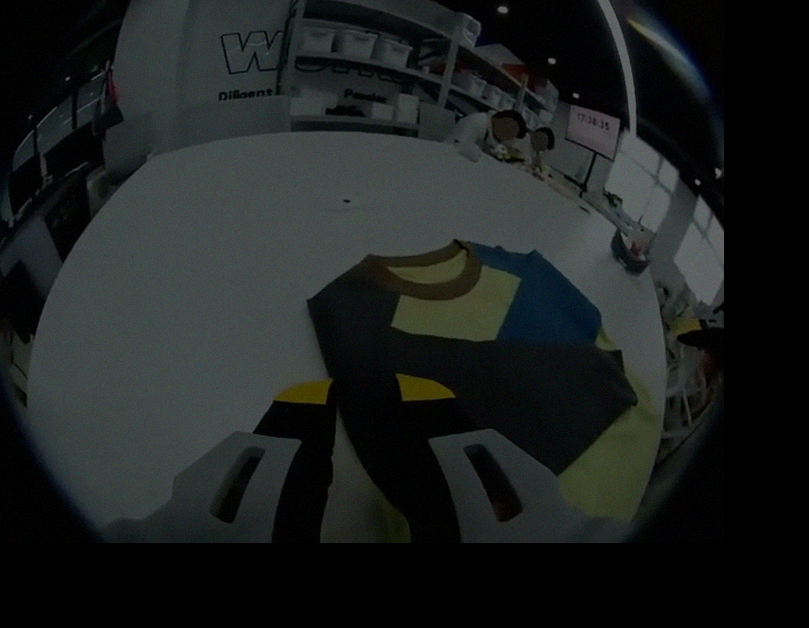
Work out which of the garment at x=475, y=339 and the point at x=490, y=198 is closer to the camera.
the garment at x=475, y=339
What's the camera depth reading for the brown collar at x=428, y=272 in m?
0.228m
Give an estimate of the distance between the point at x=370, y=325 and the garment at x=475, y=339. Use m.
0.087m
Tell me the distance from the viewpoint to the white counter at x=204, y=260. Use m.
0.196m
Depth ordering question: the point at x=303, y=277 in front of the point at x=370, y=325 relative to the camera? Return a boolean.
false
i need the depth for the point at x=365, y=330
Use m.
0.159m
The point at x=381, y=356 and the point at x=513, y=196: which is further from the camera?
the point at x=513, y=196
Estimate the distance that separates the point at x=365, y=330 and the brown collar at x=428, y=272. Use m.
0.100m
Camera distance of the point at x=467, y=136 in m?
1.341m
